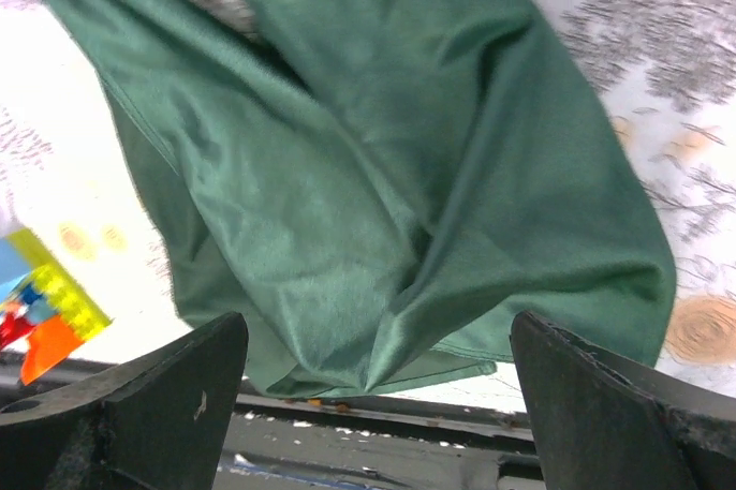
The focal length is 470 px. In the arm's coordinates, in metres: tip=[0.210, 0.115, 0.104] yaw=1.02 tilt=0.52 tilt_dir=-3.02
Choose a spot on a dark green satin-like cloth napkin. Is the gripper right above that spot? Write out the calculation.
Dark green satin-like cloth napkin: pixel (391, 190)
Spot straight below the gripper: (432, 235)
Error right in the image: about -0.019 m
Error up in the image: about 0.020 m
Image right, in the arm's axes = (cos(yaw), sin(yaw)) = (cos(1.02), sin(1.02)) = (0.523, 0.852)
Image up, in the arm's axes = (-sin(yaw), cos(yaw)) = (-0.852, 0.523)
Move = error right * image right + error up * image up = -0.019 * (0.523, 0.852) + 0.020 * (-0.852, 0.523) = (-0.027, -0.006) m
Target = tip + move = (0.210, 0.115) + (-0.027, -0.006) = (0.183, 0.109) m
Length of the move = sqrt((-0.027)^2 + (-0.006)^2) = 0.028 m
Lined up (within 0.02 m)? 0.028 >= 0.02, so no
